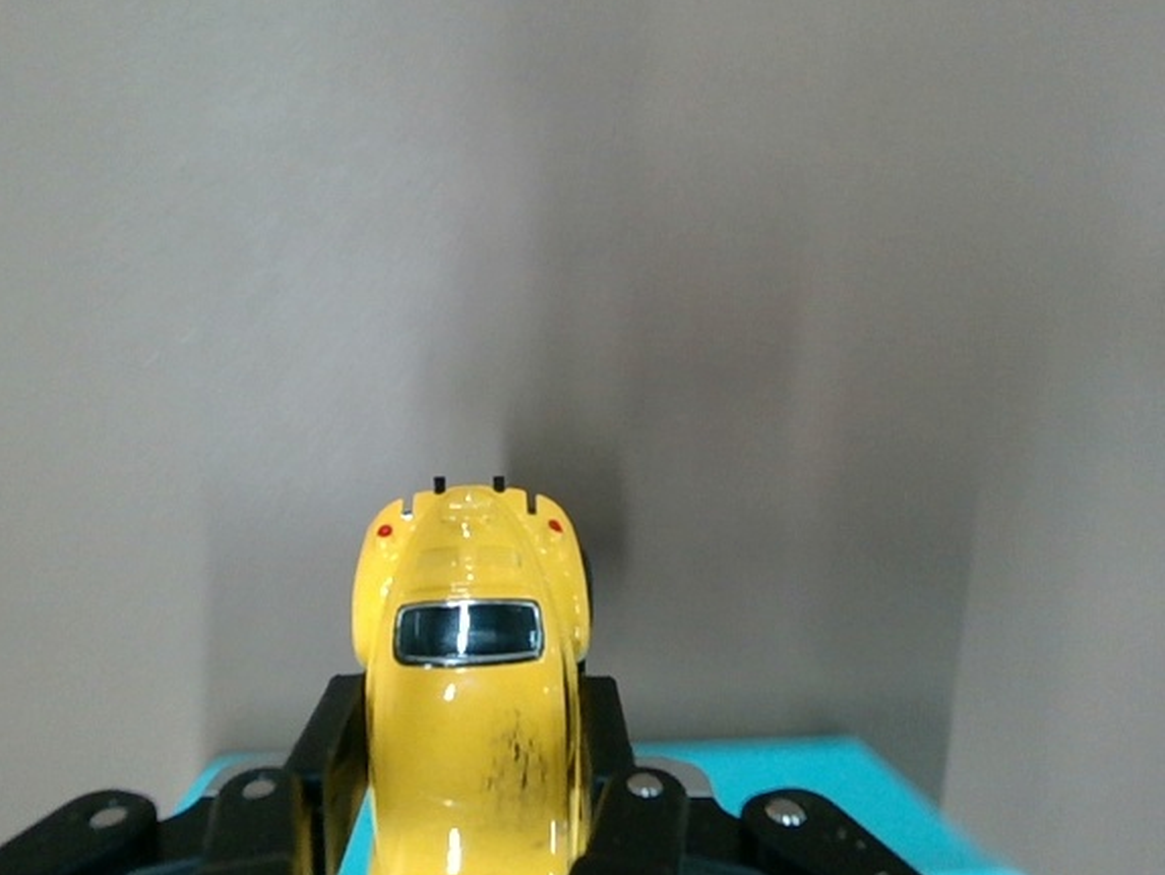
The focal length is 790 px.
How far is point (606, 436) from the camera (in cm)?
32.8
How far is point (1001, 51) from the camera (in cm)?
31.6
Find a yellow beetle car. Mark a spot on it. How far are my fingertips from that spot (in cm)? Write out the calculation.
Where the fingertips would meet: at (471, 718), depth ≈ 16.4 cm
Yellow beetle car: at (470, 605), depth ≈ 13.7 cm
Ahead = object depth - fingertip depth = 13.7 - 16.4 = -2.7 cm
Right of the fingertips ≈ 0.2 cm
Down from the fingertips ≈ -3.0 cm
Total distance = √(ahead² + right² + down²) = √((-2.7)² + 0.2² + (-3.0)²) = 4.0 cm
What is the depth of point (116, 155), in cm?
29.4
